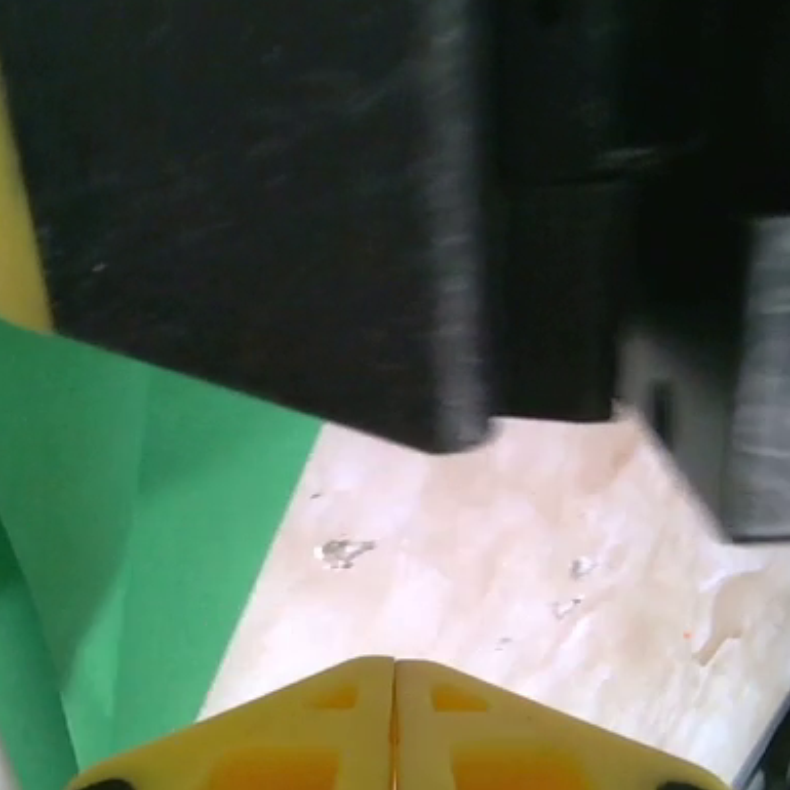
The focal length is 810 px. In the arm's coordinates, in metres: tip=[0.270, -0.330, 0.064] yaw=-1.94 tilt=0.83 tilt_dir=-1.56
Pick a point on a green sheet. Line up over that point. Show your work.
Green sheet: pixel (97, 493)
Going straight down, the gripper lands at: (179, 581)
Error right in the image ~ -0.012 m
Error up in the image ~ 0.017 m
Image right, in the arm's axes = (cos(yaw), sin(yaw)) = (cos(-1.94), sin(-1.94)) = (-0.361, -0.933)
Image up, in the arm's axes = (-sin(yaw), cos(yaw)) = (0.933, -0.361)
Move = error right * image right + error up * image up = -0.012 * (-0.361, -0.933) + 0.017 * (0.933, -0.361) = (0.020, 0.005) m
Goal = tip + move = (0.270, -0.330) + (0.020, 0.005) = (0.290, -0.325) m
Length of the move = sqrt(0.020**2 + 0.005**2) = 0.021 m
Lined up already (within 0.02 m)? 0.021 >= 0.02, so no
